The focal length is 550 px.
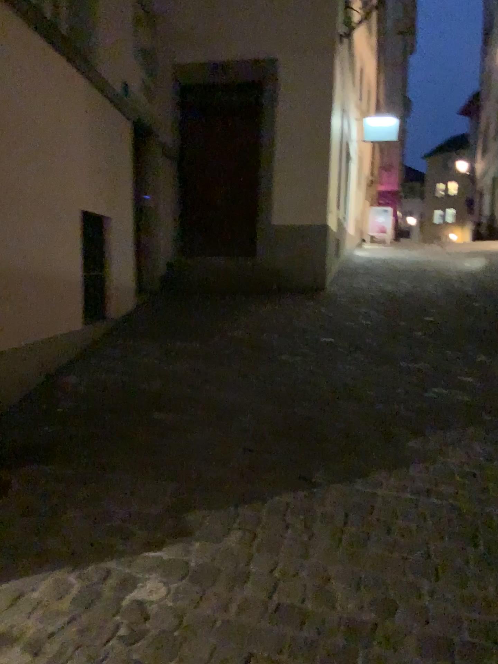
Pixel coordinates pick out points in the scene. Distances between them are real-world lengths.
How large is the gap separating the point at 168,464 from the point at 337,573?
3.33 feet

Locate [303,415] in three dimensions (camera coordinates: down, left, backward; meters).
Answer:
(0.52, -0.32, -3.17)

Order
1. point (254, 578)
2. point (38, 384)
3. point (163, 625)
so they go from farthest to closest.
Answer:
point (38, 384) > point (254, 578) > point (163, 625)

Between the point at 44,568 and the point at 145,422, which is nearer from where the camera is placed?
the point at 44,568

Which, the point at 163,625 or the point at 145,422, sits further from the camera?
the point at 145,422

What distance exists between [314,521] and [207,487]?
50 centimetres

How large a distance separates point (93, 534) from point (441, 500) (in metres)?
1.41

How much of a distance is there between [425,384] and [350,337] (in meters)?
1.20

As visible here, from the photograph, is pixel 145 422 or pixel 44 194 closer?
pixel 145 422

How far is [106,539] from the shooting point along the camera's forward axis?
2.04 meters

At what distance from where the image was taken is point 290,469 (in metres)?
2.55

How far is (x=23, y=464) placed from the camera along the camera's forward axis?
102 inches

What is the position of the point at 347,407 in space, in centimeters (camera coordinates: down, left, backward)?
(49, -60, -328)

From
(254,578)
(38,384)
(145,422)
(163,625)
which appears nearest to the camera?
(163,625)

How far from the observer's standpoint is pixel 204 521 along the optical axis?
2.15m

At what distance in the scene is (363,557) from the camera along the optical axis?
6.37 ft

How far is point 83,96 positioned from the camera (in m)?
4.59

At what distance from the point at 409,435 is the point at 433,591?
3.85ft

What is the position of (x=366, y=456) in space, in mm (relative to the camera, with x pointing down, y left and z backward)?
(645, -576, -2678)

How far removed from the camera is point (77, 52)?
14.2ft

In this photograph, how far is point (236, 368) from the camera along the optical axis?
3971 mm

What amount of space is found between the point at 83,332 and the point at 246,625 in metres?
3.52

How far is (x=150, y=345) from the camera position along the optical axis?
4.49m
